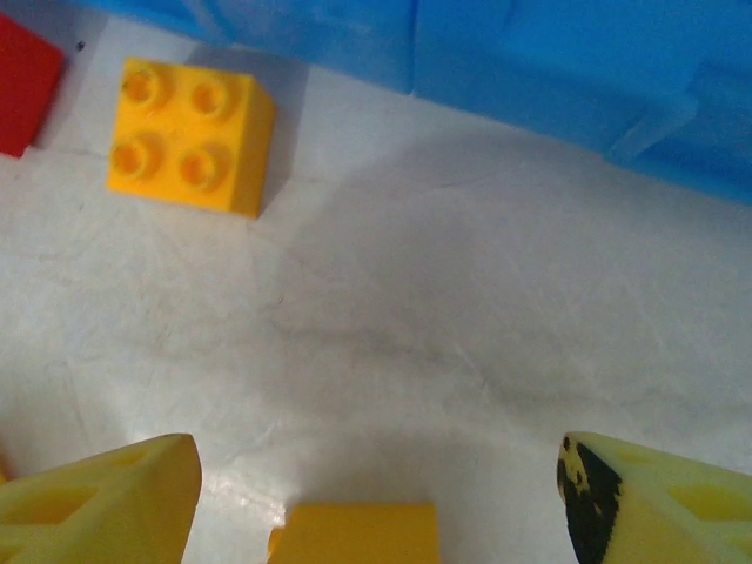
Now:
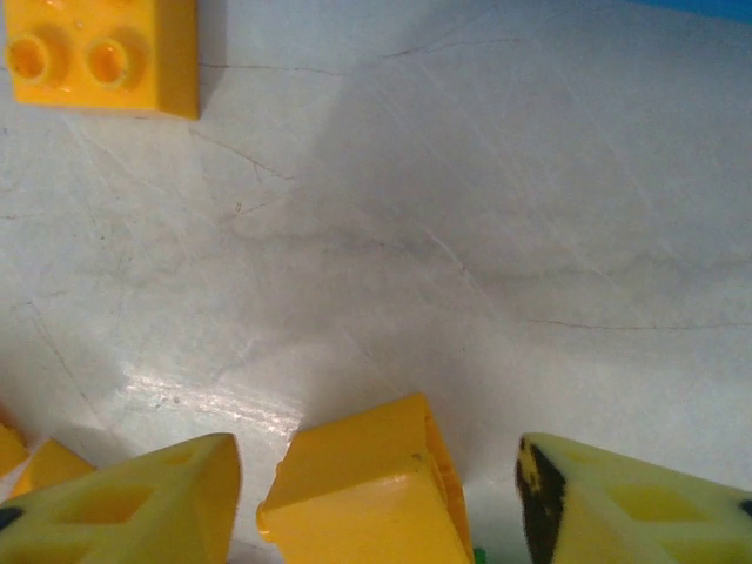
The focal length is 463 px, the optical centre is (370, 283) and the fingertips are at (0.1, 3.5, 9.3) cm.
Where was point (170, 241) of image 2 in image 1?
[211, 322]
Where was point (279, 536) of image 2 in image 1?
out of view
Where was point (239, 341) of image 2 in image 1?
[259, 426]
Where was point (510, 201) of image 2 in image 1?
[533, 325]
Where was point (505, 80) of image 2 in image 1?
[536, 219]
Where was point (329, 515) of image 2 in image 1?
out of view
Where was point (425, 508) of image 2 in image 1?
out of view
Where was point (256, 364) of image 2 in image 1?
[272, 451]
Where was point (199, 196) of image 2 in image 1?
[245, 285]
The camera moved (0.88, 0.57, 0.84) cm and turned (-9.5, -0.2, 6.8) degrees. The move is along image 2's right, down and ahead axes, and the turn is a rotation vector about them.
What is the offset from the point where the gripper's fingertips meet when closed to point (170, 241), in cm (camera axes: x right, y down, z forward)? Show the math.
Same point in image 1: (211, 322)
Lens distortion: small
With the camera's turn undone = (211, 322) rotated by (9.5, 0.2, -6.8) degrees = (215, 264)
Shift in x = 215 − 170 = 45 px
Pixels from centre = 215 − 370 = -155 px
Depth = (focal length × move right − pixels from centre × move ahead) ÷ shift = (463 × 0.88 − (-155) × 0.84) ÷ 45 = (407.44 − (-130.2)) ÷ 45 = 537.64 ÷ 45 = 11.9 cm
Right of the camera = (x − centre x) × depth ÷ focal length = (170 − 370) × 11.9 ÷ 463 = -5.1 cm
Down from the camera = (y − centre y) × depth ÷ focal length = (241 − 283) × 11.9 ÷ 463 = -1.1 cm
Offset = (right, down, depth) − fingertips = (-5.1, -1.1, 11.9) − (0.1, 3.5, 9.3) = (-5.2, -4.6, 2.6) cm
Between the fingers? no
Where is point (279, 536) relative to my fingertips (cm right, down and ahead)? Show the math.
Same point in image 1: out of view, so can't triangulate
Estimated depth ≈ 9.8 cm
Right of the camera = (x − centre x) × depth ÷ focal length = (279 − 370) × 9.8 ÷ 463 = -1.9 cm
Down from the camera = (y − centre y) × depth ÷ focal length = (536 − 283) × 9.8 ÷ 463 = 5.4 cm
Offset = (right, down, depth) − fingertips = (-1.9, 5.4, 9.8) − (0.1, 3.5, 9.3) = (-2.0, 1.9, 0.5) cm
Between the fingers? no
